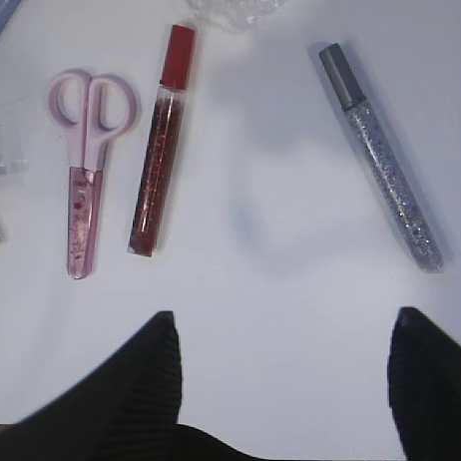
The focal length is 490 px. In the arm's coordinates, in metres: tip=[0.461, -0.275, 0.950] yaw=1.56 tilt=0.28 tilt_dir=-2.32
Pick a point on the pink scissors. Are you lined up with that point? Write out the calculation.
Pink scissors: pixel (86, 170)
Where the gripper would land: (335, 200)
Offset right in the image ≈ -0.145 m
Offset up in the image ≈ 0.013 m
Image right, in the arm's axes = (cos(yaw), sin(yaw)) = (cos(1.56), sin(1.56)) = (0.011, 1.000)
Image up, in the arm's axes = (-sin(yaw), cos(yaw)) = (-1.000, 0.011)
Move = offset right * image right + offset up * image up = -0.145 * (0.011, 1.000) + 0.013 * (-1.000, 0.011) = (-0.015, -0.145) m
Goal = tip + move = (0.461, -0.275) + (-0.015, -0.145) = (0.446, -0.420) m
Length of the move = sqrt((-0.015)^2 + (-0.145)^2) = 0.146 m
Lined up (within 0.02 m)? 0.146 >= 0.02, so no
